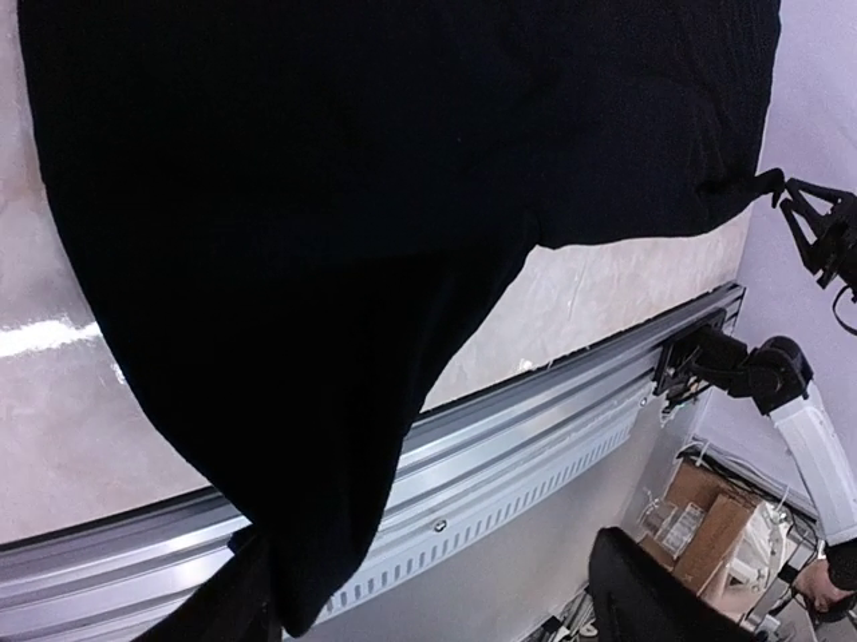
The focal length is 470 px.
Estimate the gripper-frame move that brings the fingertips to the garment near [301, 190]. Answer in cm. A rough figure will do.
5 centimeters left, then 6 centimeters up, then 10 centimeters forward
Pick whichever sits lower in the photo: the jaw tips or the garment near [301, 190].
the jaw tips
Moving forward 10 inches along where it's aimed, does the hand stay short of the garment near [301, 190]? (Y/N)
N
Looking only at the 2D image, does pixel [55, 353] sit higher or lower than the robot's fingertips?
higher
